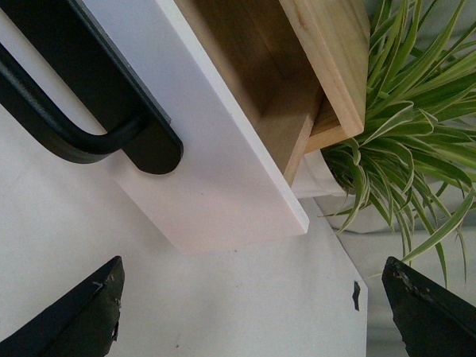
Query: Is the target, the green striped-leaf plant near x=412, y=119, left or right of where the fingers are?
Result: right
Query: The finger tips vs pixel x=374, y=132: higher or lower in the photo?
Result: lower
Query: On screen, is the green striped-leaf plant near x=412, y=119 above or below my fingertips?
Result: above
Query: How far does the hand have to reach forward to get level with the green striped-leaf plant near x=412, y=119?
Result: about 8.3 inches
